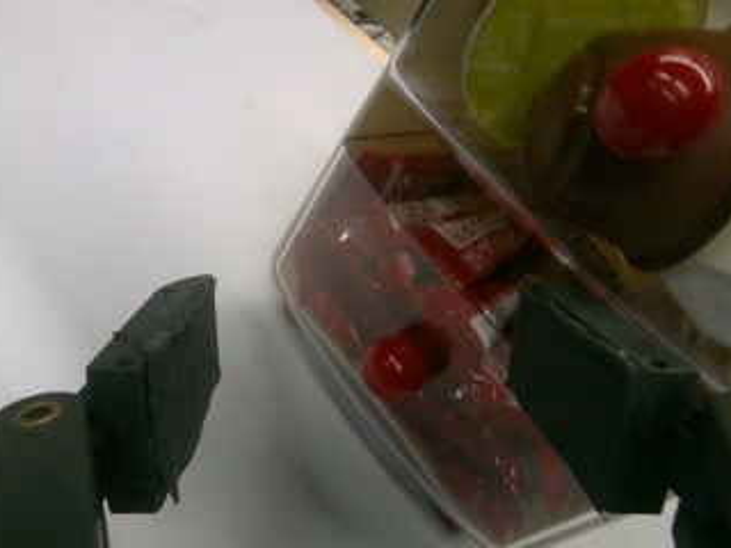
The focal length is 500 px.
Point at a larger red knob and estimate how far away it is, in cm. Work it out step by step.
Position in the image: (661, 101)
Opposite edges: (621, 65), (697, 141)
Span in the image = √((697 - 621)² + (141 - 65)²) = 107 px
True span ≈ 1.7 cm
Distance = focal length × true span / span in the image = 500 × 1.7 / 107 = 7.9 cm
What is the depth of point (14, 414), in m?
0.06
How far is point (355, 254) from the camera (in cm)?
15.2
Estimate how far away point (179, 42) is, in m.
0.31
